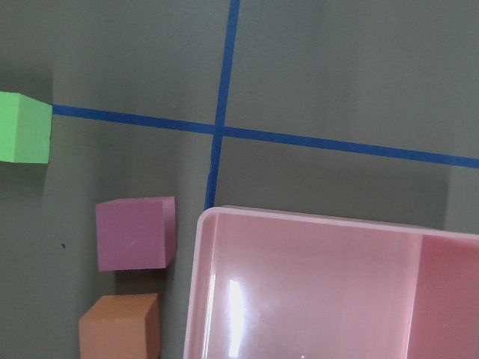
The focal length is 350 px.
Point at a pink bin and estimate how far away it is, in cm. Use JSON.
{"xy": [290, 286], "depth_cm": 37.6}
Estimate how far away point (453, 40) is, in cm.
37.2
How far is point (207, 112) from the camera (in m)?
0.37
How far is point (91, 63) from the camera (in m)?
0.36
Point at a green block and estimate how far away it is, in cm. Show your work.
Location: (25, 117)
Edges: (26, 96), (26, 162)
Size in the image = 162 - 96 = 66 px
Real size: about 6.1 cm
Depth = focal length * real size / size in the image = 350 * 6.1 / 66 = 32.3 cm
